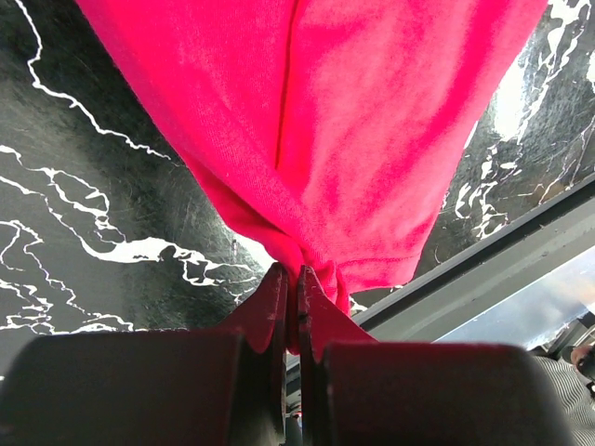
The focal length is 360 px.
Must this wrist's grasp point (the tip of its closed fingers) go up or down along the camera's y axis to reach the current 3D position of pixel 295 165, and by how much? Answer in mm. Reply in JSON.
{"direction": "up", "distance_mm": 44}

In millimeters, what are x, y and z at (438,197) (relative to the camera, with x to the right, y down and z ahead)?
(76, -16, 197)

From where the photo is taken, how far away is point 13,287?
145 millimetres

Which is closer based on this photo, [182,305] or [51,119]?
[51,119]

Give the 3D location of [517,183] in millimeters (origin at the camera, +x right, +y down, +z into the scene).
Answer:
(152, -30, 251)

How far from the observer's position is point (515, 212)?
0.280 metres

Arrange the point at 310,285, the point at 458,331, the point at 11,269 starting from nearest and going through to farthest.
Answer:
the point at 310,285 → the point at 11,269 → the point at 458,331

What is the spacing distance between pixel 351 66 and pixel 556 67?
127 millimetres

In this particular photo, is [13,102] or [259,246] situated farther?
[259,246]

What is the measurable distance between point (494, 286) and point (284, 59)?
0.344 meters

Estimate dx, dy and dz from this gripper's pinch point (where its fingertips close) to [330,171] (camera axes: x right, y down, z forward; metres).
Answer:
(0.016, -0.043, 0.008)

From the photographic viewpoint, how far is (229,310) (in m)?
0.216

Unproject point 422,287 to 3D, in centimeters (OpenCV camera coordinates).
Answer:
(10.5, 5.2, 30.7)

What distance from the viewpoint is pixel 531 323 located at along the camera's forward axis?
1.852ft

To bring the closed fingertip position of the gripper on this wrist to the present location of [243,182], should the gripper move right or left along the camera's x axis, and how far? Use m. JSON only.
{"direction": "left", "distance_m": 0.018}

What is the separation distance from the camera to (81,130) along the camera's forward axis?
0.377 feet

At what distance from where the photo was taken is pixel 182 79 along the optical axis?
0.109m

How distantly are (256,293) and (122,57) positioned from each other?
0.254 ft

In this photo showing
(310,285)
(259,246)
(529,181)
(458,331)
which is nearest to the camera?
(310,285)

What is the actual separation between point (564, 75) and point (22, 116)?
24.5 cm

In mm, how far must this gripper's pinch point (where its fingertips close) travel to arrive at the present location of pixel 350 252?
51

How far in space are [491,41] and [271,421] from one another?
161 mm

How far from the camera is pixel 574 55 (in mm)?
184

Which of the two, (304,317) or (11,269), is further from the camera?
(11,269)

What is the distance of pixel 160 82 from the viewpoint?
0.106 metres

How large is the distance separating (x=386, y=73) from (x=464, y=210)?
0.141 m

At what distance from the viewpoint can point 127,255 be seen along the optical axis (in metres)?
0.157
